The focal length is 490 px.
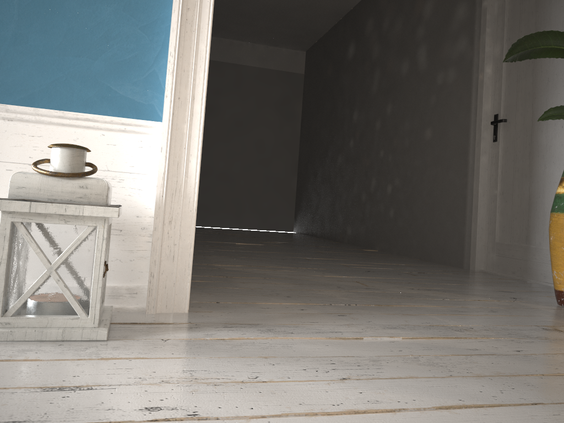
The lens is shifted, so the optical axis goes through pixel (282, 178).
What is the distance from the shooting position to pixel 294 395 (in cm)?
91

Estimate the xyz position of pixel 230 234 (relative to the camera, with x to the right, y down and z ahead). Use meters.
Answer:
(-0.64, 0.70, 6.05)

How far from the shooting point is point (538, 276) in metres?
3.12

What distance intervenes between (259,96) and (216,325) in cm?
672

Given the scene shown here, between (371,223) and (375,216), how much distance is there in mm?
115

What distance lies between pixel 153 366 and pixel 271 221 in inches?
269

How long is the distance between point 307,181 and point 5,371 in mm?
6563

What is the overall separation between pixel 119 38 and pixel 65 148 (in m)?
0.47

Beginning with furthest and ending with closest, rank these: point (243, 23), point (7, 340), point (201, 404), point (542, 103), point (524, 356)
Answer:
point (243, 23), point (542, 103), point (524, 356), point (7, 340), point (201, 404)

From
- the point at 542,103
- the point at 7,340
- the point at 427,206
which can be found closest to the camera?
the point at 7,340

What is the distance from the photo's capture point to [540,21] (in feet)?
10.9

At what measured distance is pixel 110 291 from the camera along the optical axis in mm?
1493

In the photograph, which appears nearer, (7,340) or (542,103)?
(7,340)

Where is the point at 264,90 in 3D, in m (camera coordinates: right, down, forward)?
(-0.29, -1.43, 7.90)

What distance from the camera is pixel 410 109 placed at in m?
4.64

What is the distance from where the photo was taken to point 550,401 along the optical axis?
0.98 metres

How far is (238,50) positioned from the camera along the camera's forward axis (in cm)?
782

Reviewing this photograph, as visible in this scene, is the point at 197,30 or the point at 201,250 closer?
the point at 197,30

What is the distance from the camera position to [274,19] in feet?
22.4

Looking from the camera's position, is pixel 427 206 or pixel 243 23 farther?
pixel 243 23

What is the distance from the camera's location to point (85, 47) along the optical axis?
4.98ft

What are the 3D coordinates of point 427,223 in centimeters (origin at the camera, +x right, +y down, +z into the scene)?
(125, 39, 420)

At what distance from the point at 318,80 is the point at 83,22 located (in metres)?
6.04
